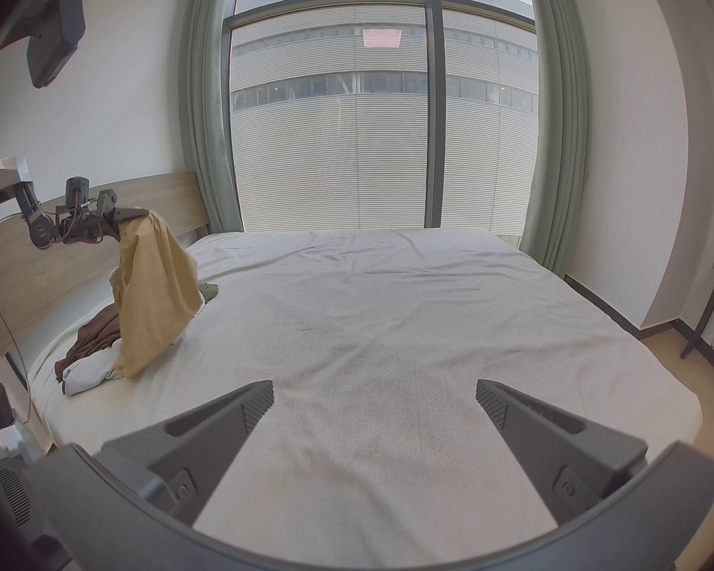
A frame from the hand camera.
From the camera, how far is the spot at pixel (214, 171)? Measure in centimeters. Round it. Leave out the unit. 122
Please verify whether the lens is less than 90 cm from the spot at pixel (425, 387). Yes
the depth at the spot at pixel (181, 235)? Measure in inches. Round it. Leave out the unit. 48
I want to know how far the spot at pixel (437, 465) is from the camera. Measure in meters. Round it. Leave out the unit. 0.24
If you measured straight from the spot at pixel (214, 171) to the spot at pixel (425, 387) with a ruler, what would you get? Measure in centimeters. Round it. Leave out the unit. 166
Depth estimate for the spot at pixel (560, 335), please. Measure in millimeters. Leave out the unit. 404
